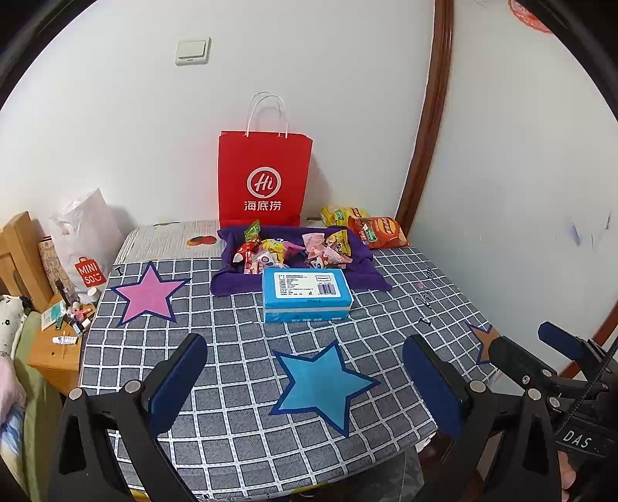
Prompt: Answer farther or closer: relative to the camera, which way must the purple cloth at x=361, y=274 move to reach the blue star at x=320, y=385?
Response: closer

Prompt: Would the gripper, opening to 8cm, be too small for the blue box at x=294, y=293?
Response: yes

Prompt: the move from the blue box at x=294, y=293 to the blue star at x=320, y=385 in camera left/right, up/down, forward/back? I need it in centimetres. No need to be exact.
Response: right by 4; down by 13; back by 8

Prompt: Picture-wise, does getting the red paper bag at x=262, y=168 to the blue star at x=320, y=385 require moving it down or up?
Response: down

